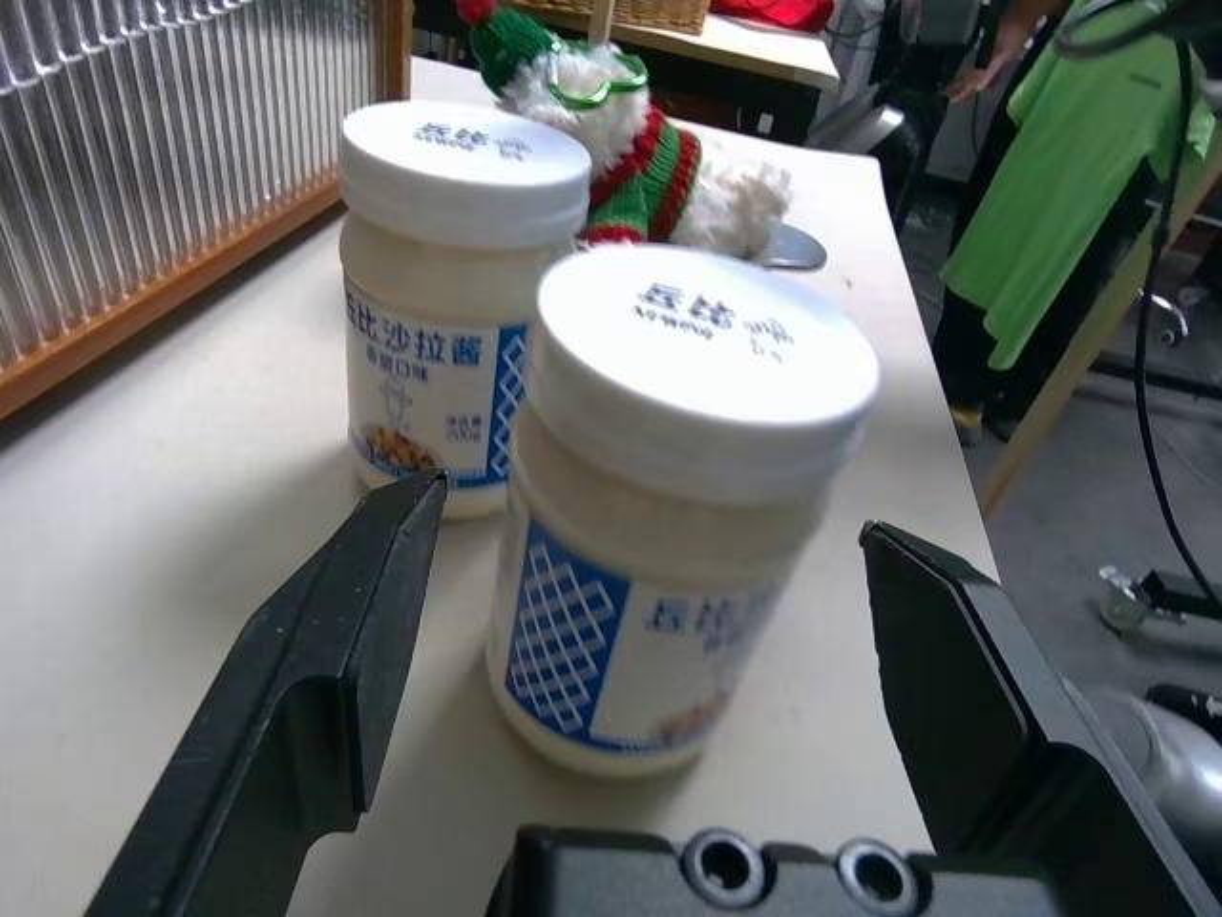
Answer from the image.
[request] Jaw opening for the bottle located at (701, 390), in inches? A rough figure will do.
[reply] around 2 inches
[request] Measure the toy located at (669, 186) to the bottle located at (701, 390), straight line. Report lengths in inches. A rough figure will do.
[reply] around 10 inches
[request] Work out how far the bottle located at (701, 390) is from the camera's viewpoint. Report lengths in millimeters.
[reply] around 121 millimeters
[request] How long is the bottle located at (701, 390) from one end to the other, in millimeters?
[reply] around 116 millimeters
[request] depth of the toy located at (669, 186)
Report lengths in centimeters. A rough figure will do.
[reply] around 34 centimeters
